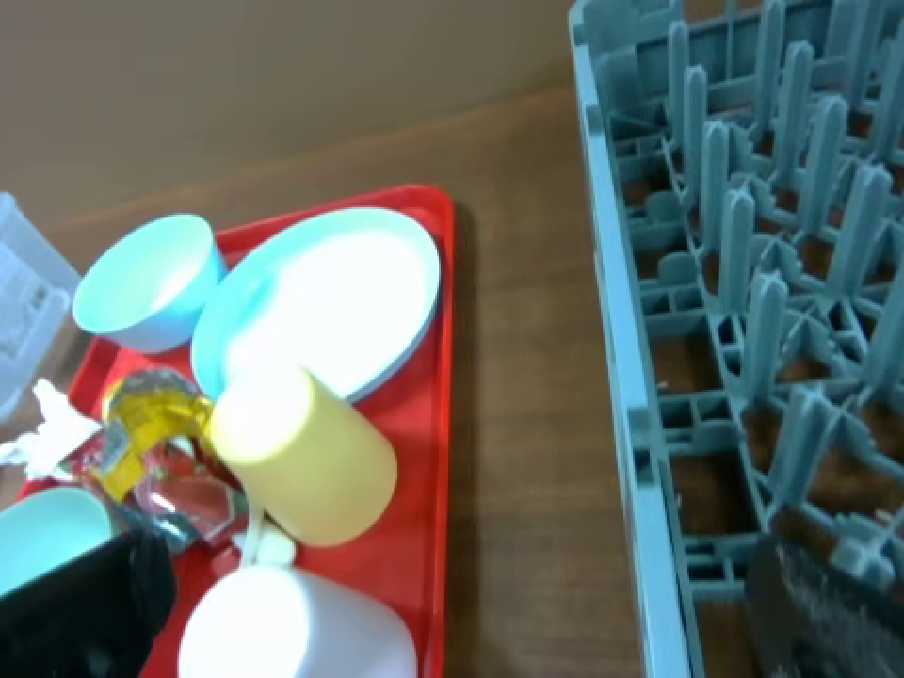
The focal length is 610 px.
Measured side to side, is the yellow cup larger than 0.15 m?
No.
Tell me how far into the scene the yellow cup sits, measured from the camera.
From where the picture was taken, the yellow cup is about 0.28 m away.
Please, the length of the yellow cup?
The estimated length of the yellow cup is 0.10 m.
